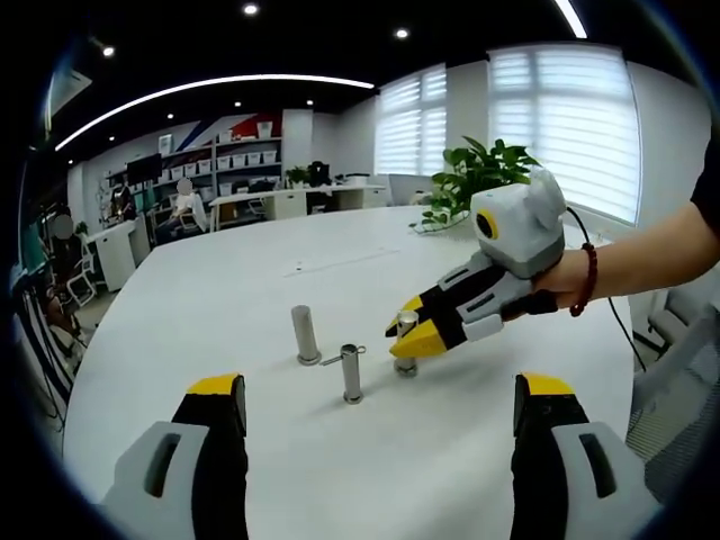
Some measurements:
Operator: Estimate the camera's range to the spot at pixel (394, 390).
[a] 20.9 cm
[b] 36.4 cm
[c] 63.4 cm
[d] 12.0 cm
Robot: [a]
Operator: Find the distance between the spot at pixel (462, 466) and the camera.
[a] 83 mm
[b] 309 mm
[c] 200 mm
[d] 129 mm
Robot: [d]
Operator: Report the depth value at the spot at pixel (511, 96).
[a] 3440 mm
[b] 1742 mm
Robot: [b]
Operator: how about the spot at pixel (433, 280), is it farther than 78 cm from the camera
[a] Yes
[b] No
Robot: [b]
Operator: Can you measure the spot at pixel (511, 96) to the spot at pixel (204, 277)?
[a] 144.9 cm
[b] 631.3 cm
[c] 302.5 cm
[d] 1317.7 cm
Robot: [c]
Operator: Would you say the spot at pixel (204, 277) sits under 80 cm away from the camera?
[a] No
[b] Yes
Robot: [b]
